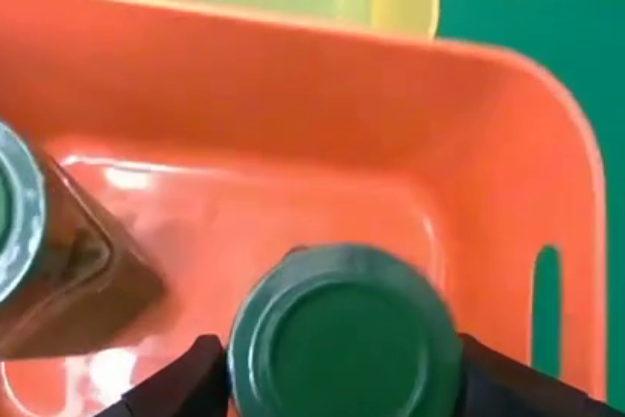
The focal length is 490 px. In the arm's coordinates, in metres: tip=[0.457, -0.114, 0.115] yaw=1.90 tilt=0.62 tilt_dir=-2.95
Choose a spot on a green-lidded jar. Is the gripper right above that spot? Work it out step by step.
Green-lidded jar: at (341, 359)
Going straight down, the gripper lands at: (334, 361)
Gap right in the image ≈ -0.003 m
Gap up in the image ≈ -0.002 m
Image right, in the arm's axes = (cos(yaw), sin(yaw)) = (cos(1.90), sin(1.90)) = (-0.323, 0.946)
Image up, in the arm's axes = (-sin(yaw), cos(yaw)) = (-0.946, -0.323)
Move = gap right × image right + gap up × image up = -0.003 × (-0.323, 0.946) + (-0.002) × (-0.946, -0.323) = (0.003, -0.002) m
Target = tip + move = (0.457, -0.114) + (0.003, -0.002) = (0.460, -0.116) m
Length of the move = √(0.003² + (-0.002)²) = 0.004 m
Lined up (within 0.02 m)? 0.004 < 0.02, so yes
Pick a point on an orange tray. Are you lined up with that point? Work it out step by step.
Orange tray: at (528, 165)
Going straight down, the gripper lands at: (334, 361)
Gap right in the image ≈ 0.071 m
Gap up in the image ≈ 0.066 m
Image right, in the arm's axes = (cos(yaw), sin(yaw)) = (cos(1.90), sin(1.90)) = (-0.323, 0.946)
Image up, in the arm's axes = (-sin(yaw), cos(yaw)) = (-0.946, -0.323)
Move = gap right × image right + gap up × image up = 0.071 × (-0.323, 0.946) + 0.066 × (-0.946, -0.323) = (-0.085, 0.046) m
Target = tip + move = (0.457, -0.114) + (-0.085, 0.046) = (0.372, -0.068) m
Length of the move = √((-0.085)² + 0.046²) = 0.097 m
Lined up (within 0.02 m)? 0.097 ≥ 0.02, so no
